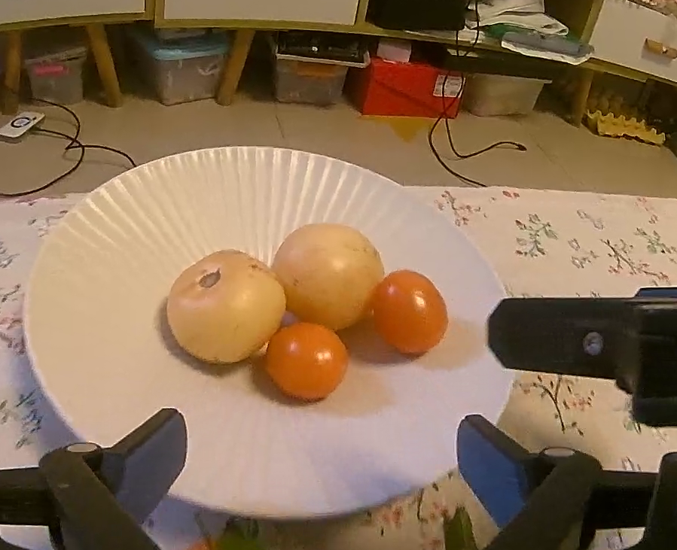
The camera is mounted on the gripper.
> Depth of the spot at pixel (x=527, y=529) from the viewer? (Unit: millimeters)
71
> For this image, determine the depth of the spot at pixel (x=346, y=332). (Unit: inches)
10.4
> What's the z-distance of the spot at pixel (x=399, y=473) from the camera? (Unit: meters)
0.182
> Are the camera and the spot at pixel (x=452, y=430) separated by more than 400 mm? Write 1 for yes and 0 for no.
0
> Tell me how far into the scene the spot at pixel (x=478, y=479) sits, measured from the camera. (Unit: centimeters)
12.2
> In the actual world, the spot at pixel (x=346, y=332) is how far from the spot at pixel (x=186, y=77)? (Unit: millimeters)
921
